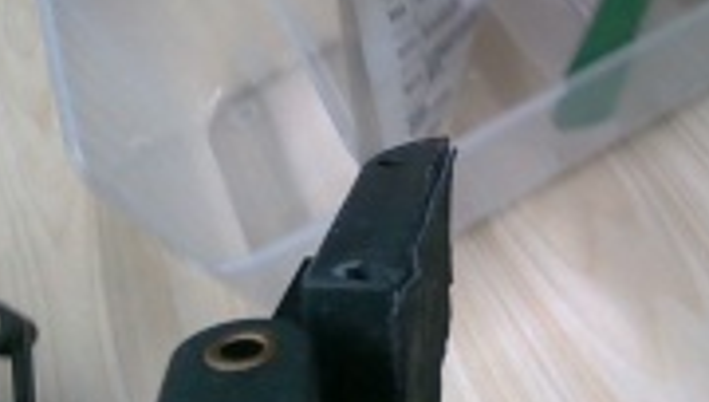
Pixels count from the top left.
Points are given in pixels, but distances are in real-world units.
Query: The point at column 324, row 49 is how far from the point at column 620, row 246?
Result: The distance is about 6.5 inches.
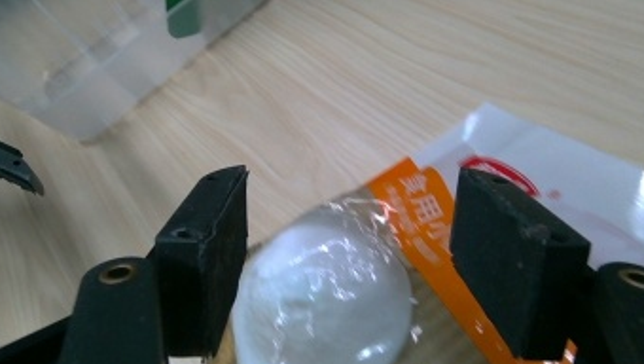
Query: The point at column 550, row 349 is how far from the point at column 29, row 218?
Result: The distance is about 13.5 inches.
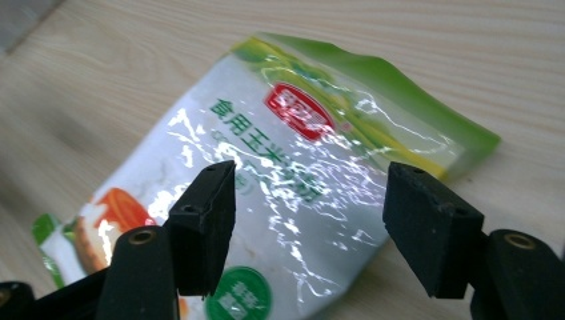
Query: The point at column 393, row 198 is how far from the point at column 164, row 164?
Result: The distance is about 4.0 inches.
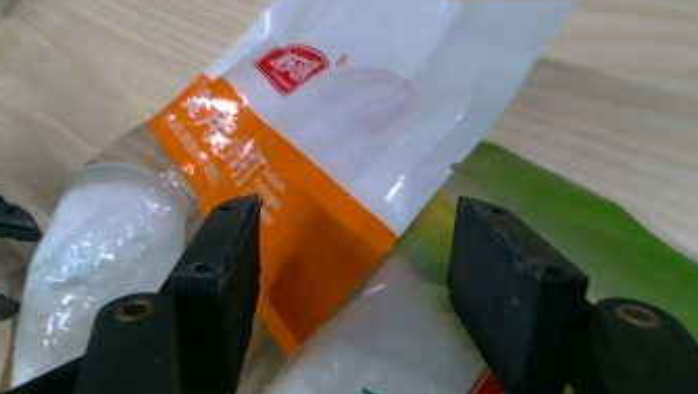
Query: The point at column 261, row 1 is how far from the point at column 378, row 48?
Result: The distance is about 3.0 inches.
